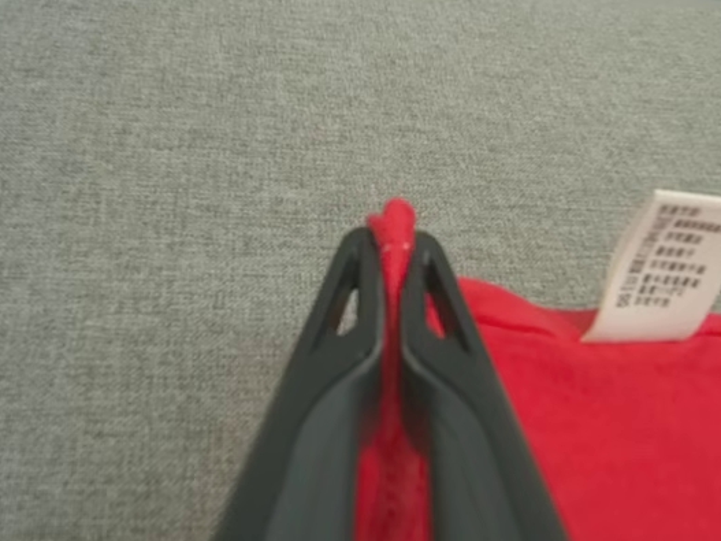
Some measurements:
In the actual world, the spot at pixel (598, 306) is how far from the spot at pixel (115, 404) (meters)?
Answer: It comes to 0.101 meters.
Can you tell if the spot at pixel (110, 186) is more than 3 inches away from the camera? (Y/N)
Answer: Y.
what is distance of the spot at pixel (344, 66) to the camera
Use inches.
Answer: I'd say 7.6 inches.
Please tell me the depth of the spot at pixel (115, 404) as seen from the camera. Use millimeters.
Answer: Depth: 124 millimeters.
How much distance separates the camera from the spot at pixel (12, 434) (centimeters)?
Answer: Maybe 11.9 centimeters.
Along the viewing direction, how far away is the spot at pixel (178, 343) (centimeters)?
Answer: I'd estimate 13.4 centimeters.
